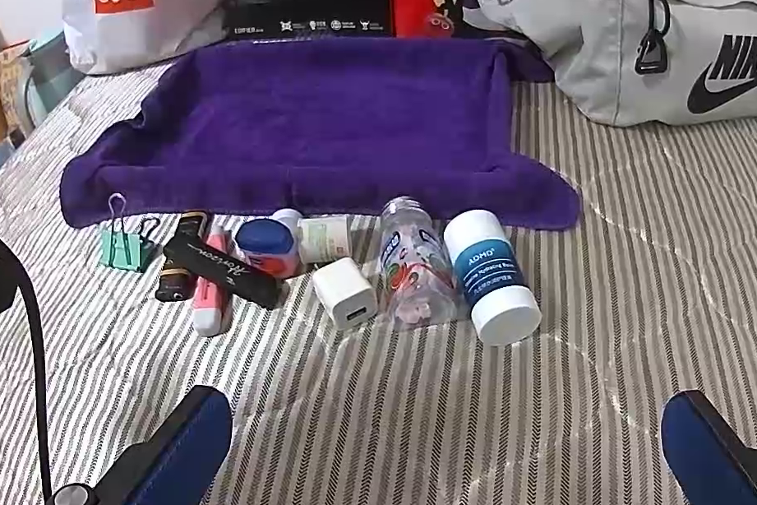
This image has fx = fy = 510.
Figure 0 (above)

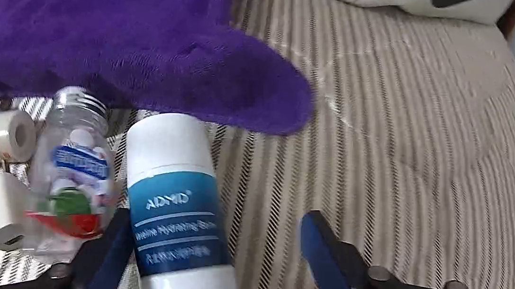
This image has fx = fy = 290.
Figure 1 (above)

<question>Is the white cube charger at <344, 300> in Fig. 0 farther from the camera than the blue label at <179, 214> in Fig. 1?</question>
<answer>yes</answer>
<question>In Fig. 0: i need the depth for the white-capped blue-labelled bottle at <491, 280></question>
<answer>around 10.4 in</answer>
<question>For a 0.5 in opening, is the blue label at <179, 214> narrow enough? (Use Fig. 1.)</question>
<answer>no</answer>
